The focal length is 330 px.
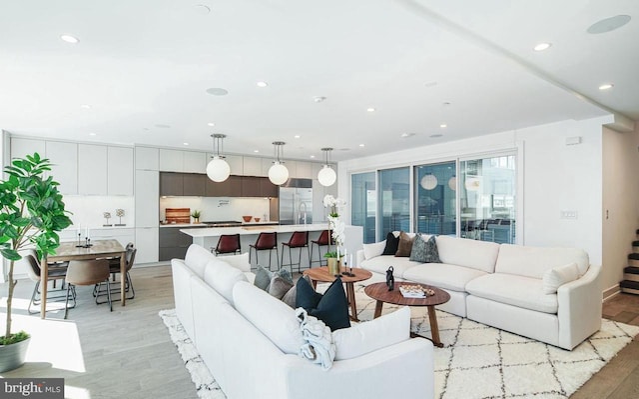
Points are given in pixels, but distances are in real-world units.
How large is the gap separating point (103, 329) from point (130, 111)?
2.74m

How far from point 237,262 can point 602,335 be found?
13.3 feet

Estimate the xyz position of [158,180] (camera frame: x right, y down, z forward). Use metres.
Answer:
(-3.57, -0.42, 7.20)

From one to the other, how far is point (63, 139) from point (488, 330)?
7.86 metres

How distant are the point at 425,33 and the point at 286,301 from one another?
6.99ft

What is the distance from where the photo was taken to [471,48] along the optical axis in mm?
2533

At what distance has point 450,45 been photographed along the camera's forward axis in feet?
8.15

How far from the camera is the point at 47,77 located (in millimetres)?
3195

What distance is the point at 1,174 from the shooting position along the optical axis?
5.74 metres

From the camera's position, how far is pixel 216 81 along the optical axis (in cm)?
324

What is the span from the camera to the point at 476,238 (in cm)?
614

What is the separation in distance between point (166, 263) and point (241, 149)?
303 centimetres

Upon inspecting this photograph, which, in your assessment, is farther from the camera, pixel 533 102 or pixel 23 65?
pixel 533 102

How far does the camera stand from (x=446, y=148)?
21.4ft

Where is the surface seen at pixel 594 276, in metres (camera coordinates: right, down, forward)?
(2.92, 0.82, 3.46)

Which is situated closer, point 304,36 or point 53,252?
point 304,36

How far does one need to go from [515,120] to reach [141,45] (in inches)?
191

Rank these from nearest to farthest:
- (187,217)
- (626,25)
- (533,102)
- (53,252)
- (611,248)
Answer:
(626,25) → (53,252) → (533,102) → (611,248) → (187,217)

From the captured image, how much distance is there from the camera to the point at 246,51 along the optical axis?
2.62 metres

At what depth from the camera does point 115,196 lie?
7000mm

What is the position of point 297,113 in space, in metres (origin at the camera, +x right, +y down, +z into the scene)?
(-0.30, -1.15, 4.36)

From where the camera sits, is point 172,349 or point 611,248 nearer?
point 172,349

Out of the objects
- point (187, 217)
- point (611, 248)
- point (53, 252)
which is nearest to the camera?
point (53, 252)
